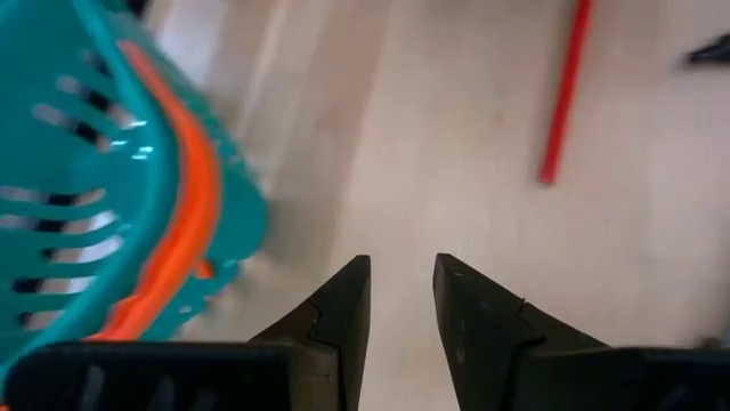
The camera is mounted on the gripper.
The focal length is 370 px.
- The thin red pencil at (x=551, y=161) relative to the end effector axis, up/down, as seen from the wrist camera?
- Up: 2 centimetres.
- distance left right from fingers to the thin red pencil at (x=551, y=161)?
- Right: 7 centimetres.
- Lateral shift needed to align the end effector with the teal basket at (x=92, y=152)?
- Left: 23 centimetres.
